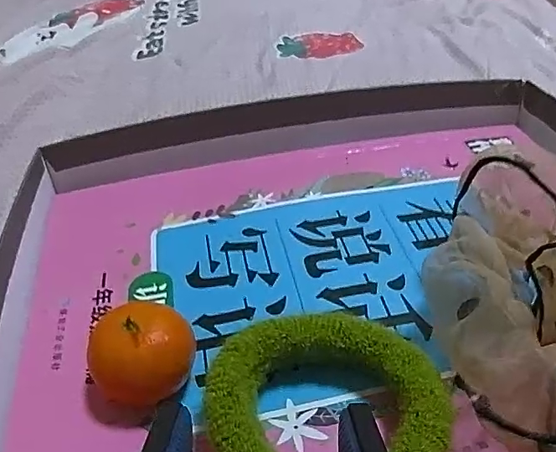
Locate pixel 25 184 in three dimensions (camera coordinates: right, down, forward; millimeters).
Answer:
(-127, -23, 239)

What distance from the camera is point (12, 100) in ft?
1.193

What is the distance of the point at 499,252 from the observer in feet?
0.517

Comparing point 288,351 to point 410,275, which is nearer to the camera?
point 288,351

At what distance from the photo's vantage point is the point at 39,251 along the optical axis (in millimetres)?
236

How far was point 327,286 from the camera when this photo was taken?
206 mm

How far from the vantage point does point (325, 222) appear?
0.239 m

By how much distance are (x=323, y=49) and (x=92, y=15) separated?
27.0 cm

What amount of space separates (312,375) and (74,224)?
0.152m

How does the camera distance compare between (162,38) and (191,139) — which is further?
(162,38)

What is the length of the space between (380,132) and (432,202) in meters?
0.067

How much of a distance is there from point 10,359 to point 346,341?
0.423 ft

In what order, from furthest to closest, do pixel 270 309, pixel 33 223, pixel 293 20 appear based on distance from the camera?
1. pixel 293 20
2. pixel 33 223
3. pixel 270 309

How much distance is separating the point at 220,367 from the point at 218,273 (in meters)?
0.070

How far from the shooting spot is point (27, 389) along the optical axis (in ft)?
0.569

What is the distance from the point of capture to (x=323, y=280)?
0.688 feet

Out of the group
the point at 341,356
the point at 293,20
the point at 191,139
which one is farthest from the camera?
the point at 293,20

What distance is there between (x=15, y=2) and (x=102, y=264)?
1.833 feet

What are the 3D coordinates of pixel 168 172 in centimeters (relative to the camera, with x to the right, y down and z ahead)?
(-6.0, -3.0, 28.3)

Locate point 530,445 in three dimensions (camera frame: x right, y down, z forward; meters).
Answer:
(0.069, 0.058, 0.119)

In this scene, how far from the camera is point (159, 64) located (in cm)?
40.1

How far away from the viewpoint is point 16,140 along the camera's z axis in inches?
12.59

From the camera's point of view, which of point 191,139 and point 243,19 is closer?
point 191,139
